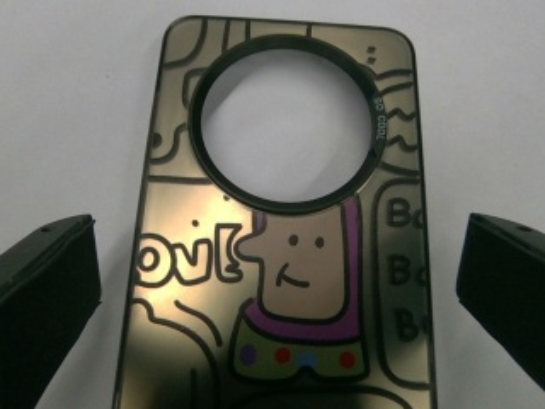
1. Is it more than 24cm from the camera to the case at (286, 256)?
No.
2. How far is pixel (499, 84) from where the picture was taken?
13.0cm.
3. Please verify whether the lens is less than 20cm from pixel (201, 217).
Yes.
4. What depth does the camera see pixel (436, 147) at?
12.2cm.
5. Check whether the distance from the camera to pixel (465, 283) exceeds 4cm.
Yes.
